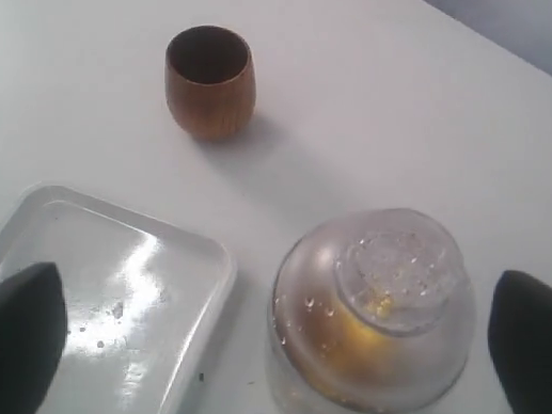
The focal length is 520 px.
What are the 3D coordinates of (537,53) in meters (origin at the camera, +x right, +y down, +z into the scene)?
(0.278, -0.163, 0.557)

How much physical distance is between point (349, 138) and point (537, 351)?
0.375 m

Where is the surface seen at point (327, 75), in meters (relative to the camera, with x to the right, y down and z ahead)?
(0.050, -0.128, 0.506)

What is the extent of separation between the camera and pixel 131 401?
0.347m

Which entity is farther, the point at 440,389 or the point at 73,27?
the point at 73,27

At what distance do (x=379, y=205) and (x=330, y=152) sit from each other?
0.065 meters

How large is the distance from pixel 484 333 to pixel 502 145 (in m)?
0.179

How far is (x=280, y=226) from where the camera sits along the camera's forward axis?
419 mm

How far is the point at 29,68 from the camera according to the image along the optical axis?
1.586 ft

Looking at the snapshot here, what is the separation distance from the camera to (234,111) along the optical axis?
0.414 meters

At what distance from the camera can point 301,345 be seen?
205mm

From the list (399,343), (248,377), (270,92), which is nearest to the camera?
(399,343)

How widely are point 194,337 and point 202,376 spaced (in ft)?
0.085

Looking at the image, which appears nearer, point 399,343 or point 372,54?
point 399,343

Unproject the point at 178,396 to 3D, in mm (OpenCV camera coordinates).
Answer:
(-63, 122, 349)

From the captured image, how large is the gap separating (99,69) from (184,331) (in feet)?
0.866

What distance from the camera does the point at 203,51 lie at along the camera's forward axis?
1.381ft

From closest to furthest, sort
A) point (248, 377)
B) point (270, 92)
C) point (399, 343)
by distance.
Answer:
point (399, 343)
point (248, 377)
point (270, 92)

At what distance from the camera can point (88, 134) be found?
0.451 metres

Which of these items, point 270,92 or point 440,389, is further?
point 270,92

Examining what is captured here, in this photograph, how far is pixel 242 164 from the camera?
44.6 centimetres

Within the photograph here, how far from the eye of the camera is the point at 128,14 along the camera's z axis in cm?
52.8

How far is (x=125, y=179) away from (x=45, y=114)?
0.330 feet
